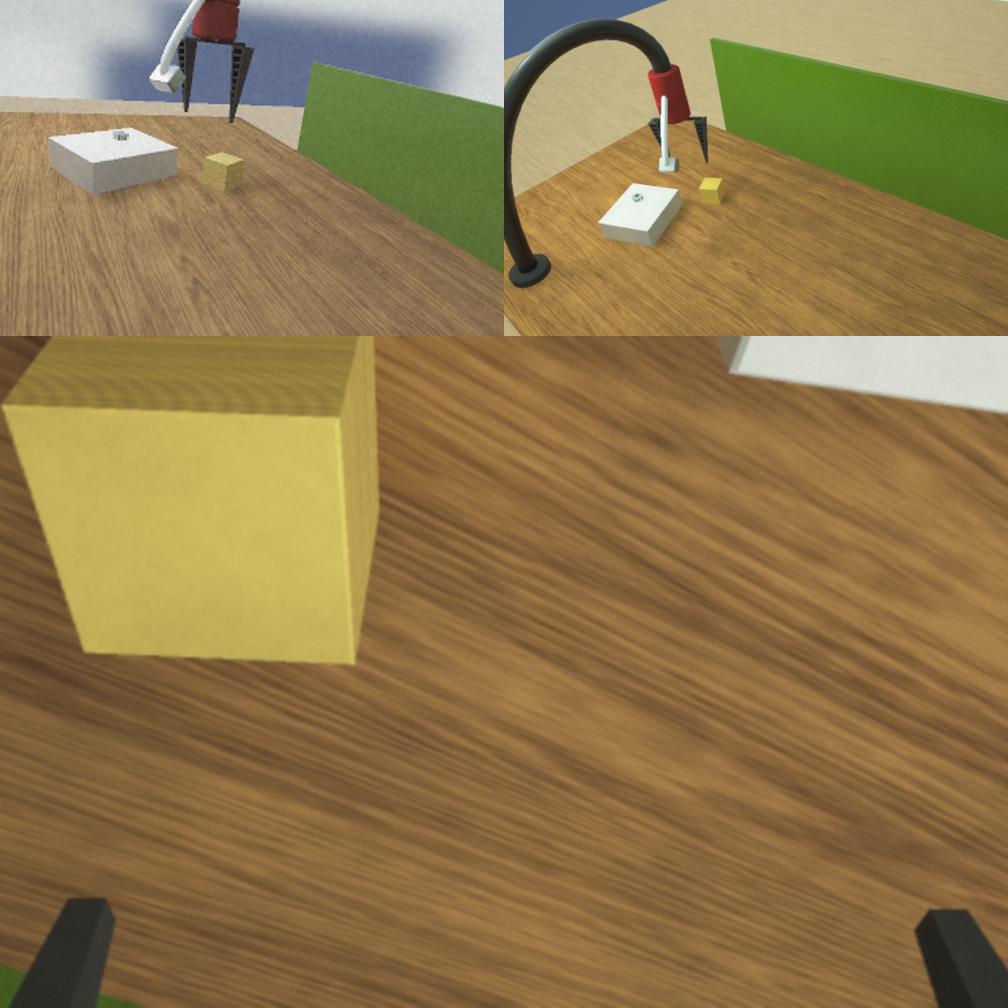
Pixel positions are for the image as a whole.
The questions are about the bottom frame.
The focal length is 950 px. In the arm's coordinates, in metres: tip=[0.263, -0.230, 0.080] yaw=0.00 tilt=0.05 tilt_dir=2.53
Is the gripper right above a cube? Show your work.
Cube: pixel (205, 490)
Spot straight below the gripper: (510, 438)
Error right in the picture ≈ -0.047 m
Error up in the picture ≈ 0.018 m, after correcting for the viewing angle (in raw pixels, the point is below the landing spot)
Picture right, in the arm's axes = (cos(yaw), sin(yaw)) = (cos(0.00), sin(0.00)) = (1.000, 0.000)
Picture up, in the arm's axes = (-sin(yaw), cos(yaw)) = (0.000, 1.000)
Move = error right × picture right + error up × picture up = -0.047 × (1.000, 0.000) + 0.018 × (0.000, 1.000) = (-0.047, 0.018) m
New position = tip + move = (0.263, -0.230) + (-0.047, 0.018) = (0.216, -0.212) m
Distance to move = √((-0.047)² + 0.018²) = 0.050 m
Lined up (within 0.02 m)? 0.050 ≥ 0.02, so no
